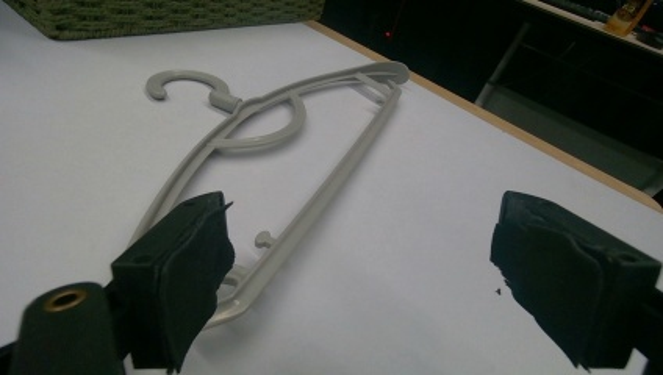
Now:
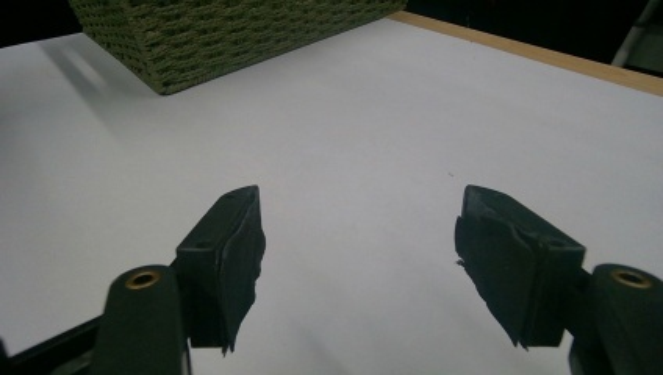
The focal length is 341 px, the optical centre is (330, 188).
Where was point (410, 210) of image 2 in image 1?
[312, 182]
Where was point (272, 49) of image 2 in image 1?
[189, 22]
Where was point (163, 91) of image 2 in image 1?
[55, 35]
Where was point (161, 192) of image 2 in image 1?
[53, 137]
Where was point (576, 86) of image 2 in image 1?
[445, 110]
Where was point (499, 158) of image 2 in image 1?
[385, 153]
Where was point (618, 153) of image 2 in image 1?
[467, 162]
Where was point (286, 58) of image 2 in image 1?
[202, 35]
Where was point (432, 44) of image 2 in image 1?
[340, 54]
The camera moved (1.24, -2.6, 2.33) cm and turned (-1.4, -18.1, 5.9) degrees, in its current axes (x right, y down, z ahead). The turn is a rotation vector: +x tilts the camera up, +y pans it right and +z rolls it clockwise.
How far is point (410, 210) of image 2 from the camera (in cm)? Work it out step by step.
In image 1: (312, 182)
Lens distortion: small
Corrected for the turn = (312, 182) rotated by (1.4, 18.1, -5.9) degrees = (421, 169)
Shift in y = 169 − 210 = -41 px
Pixels from centre = 169 − 188 = -19 px
Depth = (focal length × move down − pixels from centre × move ahead) ÷ shift = (341 × (-2.6) − (-19) × 2.33) ÷ (-41) = (-886.6 − (-44.27)) ÷ (-41) = -842.33 ÷ (-41) = 20.5 cm
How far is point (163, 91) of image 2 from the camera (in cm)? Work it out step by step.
In image 1: (55, 35)
Lens distortion: small
Corrected for the turn = (55, 35) rotated by (1.4, 18.1, -5.9) degrees = (187, 72)
Shift in x = 187 − 163 = 24 px
Pixels from centre = 187 − 330 = -143 px
Depth = (focal length × move right − pixels from centre × move ahead) ÷ shift = (341 × 1.24 − (-143) × 2.33) ÷ 24 = (422.84 − (-333.19)) ÷ 24 = 756.03 ÷ 24 = 31.5 cm
